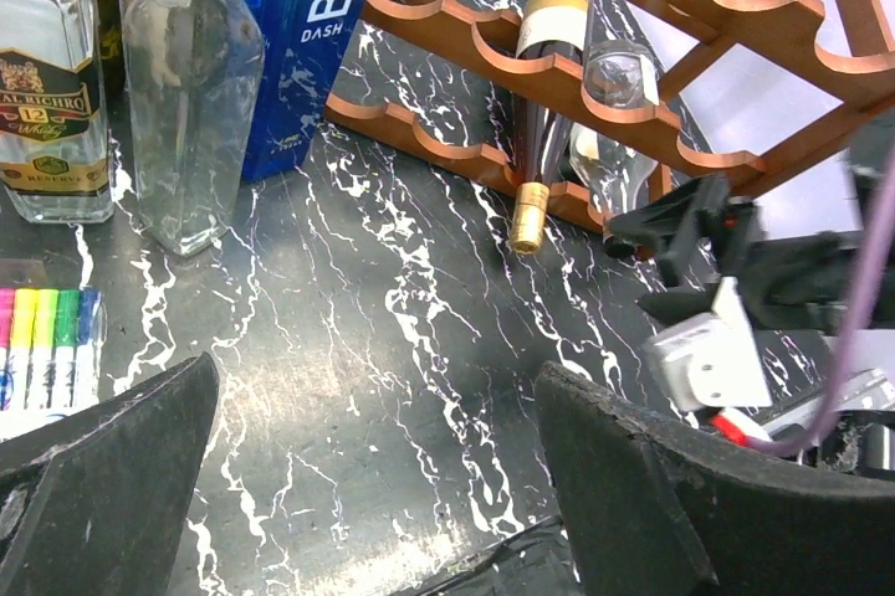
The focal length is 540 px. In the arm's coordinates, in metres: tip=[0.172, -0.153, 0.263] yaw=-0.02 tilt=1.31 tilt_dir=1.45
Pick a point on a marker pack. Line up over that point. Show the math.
Marker pack: at (4, 344)
Spot straight below the gripper: (246, 468)
Offset right in the picture ≈ -0.157 m
Offset up in the picture ≈ 0.065 m
Picture right, in the arm's axes = (cos(yaw), sin(yaw)) = (cos(-0.02), sin(-0.02)) = (1.000, -0.020)
Picture up, in the arm's axes = (-sin(yaw), cos(yaw)) = (0.020, 1.000)
Move = offset right * picture right + offset up * picture up = -0.157 * (1.000, -0.020) + 0.065 * (0.020, 1.000) = (-0.156, 0.068) m
New position = tip + move = (0.172, -0.153) + (-0.156, 0.068) = (0.016, -0.085) m
Length of the move = sqrt((-0.156)^2 + 0.068^2) = 0.170 m
Lined up to begin with (within 0.02 m)? 0.170 >= 0.02, so no
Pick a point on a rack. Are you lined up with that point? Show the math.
Rack: at (868, 77)
Spot straight below the gripper: (246, 468)
Offset right in the picture ≈ 0.353 m
Offset up in the picture ≈ 0.242 m
Picture right, in the arm's axes = (cos(yaw), sin(yaw)) = (cos(-0.02), sin(-0.02)) = (1.000, -0.020)
Picture up, in the arm's axes = (-sin(yaw), cos(yaw)) = (0.020, 1.000)
Move = offset right * picture right + offset up * picture up = 0.353 * (1.000, -0.020) + 0.242 * (0.020, 1.000) = (0.358, 0.235) m
New position = tip + move = (0.172, -0.153) + (0.358, 0.235) = (0.530, 0.082) m
Length of the move = sqrt(0.358^2 + 0.235^2) = 0.428 m
Lined up (within 0.02 m)? 0.428 >= 0.02, so no
